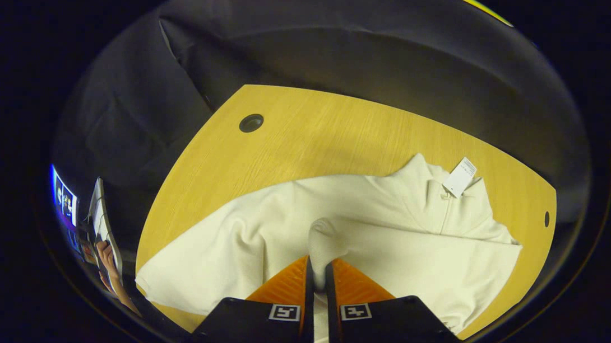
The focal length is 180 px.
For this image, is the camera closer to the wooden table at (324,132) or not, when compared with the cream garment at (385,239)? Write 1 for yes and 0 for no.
0
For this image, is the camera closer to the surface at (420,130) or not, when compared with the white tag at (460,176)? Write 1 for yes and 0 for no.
0
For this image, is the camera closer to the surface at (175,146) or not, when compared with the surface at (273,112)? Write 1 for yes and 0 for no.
0
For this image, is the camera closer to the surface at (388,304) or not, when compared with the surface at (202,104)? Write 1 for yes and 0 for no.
1
